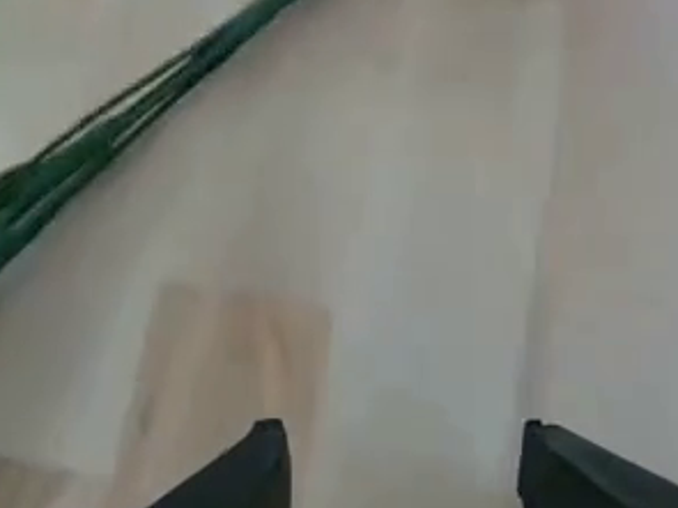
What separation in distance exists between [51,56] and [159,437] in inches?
4.37

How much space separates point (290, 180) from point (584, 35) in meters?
0.083

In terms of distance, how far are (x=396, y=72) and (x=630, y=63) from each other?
58 millimetres

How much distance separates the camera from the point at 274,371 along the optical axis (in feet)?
0.561

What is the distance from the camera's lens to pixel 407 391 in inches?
6.53

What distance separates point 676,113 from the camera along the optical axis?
0.184 m

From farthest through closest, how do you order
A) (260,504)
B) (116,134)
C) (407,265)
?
(116,134) → (407,265) → (260,504)

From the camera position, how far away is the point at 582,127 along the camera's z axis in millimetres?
185

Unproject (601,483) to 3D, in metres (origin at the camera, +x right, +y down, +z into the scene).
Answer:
(0.029, 0.026, 0.080)

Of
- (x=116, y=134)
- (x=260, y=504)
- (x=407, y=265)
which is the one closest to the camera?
(x=260, y=504)

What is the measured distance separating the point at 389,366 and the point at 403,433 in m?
0.015

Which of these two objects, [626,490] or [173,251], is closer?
[626,490]

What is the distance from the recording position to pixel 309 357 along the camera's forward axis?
0.562ft

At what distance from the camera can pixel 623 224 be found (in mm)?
175

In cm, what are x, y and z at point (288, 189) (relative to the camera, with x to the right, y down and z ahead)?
(-1.3, -1.6, 18.7)

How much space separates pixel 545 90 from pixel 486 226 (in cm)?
3.9

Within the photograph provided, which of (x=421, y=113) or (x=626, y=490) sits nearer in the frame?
(x=626, y=490)

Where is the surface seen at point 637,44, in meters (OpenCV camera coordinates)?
(0.075, -0.052, 0.192)

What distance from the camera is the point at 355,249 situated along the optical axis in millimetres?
180

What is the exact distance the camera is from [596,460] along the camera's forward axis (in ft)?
0.288

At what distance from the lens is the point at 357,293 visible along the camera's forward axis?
176mm

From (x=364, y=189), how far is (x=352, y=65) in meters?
0.035

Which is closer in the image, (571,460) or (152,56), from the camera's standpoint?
(571,460)
